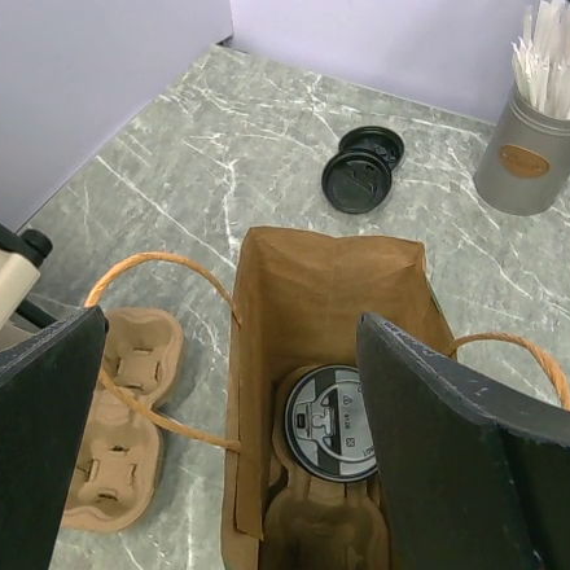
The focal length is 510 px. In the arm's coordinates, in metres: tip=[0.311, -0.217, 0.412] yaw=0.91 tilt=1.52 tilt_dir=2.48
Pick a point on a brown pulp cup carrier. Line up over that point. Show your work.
Brown pulp cup carrier: pixel (148, 382)
Going straight down, the gripper lands at: (277, 527)
Gap right in the image ~ -0.135 m
Gap up in the image ~ 0.141 m
Image right, in the arm's axes = (cos(yaw), sin(yaw)) = (cos(0.91), sin(0.91)) = (0.614, 0.790)
Image up, in the arm's axes = (-sin(yaw), cos(yaw)) = (-0.790, 0.614)
Move = gap right * image right + gap up * image up = -0.135 * (0.614, 0.790) + 0.141 * (-0.790, 0.614) = (-0.194, -0.020) m
Target = tip + move = (0.311, -0.217) + (-0.194, -0.020) = (0.117, -0.237) m
Distance to move = sqrt((-0.194)**2 + (-0.020)**2) = 0.195 m
Lined up before the move (within 0.02 m)? 0.195 >= 0.02, so no
